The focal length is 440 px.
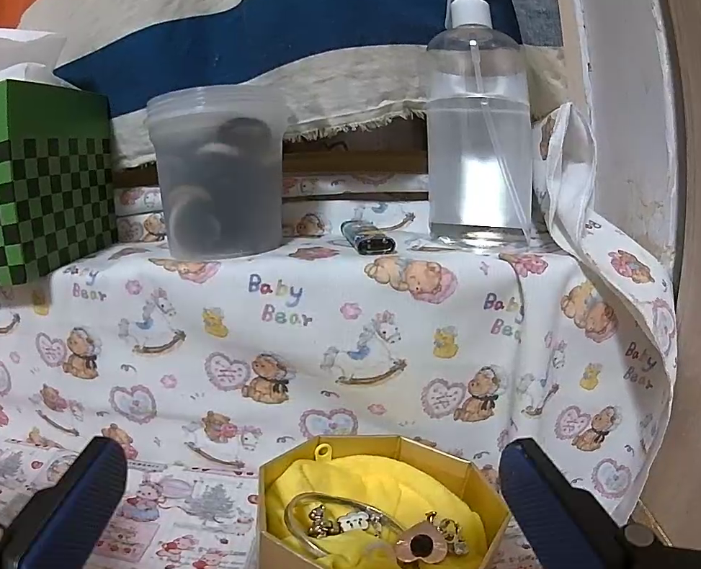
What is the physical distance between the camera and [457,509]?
20.3cm

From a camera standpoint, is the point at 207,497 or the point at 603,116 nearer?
the point at 207,497

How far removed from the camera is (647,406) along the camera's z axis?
24.4cm

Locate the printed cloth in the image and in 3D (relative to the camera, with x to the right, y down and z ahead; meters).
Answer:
[203, 554], at (-0.077, 0.144, 0.194)

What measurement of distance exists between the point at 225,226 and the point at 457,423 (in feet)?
0.603

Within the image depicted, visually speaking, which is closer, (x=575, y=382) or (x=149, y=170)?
(x=575, y=382)

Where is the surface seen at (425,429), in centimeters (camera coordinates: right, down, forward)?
(4.6, 8.6, 25.3)

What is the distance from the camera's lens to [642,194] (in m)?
0.262

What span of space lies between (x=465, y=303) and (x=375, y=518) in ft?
0.411

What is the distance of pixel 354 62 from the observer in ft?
0.843

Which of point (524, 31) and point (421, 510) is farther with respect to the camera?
point (524, 31)

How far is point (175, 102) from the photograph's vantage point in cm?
22.7

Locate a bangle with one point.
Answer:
[318,508]

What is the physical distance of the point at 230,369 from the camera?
0.837 ft

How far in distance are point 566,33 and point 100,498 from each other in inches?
16.82

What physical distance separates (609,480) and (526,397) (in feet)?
0.418

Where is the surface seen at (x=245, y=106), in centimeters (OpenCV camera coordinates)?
(-5.9, -10.4, 23.6)

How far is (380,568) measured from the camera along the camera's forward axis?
0.145 meters

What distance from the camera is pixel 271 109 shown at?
0.820 feet

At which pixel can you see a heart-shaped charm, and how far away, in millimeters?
(421, 545), 176 millimeters
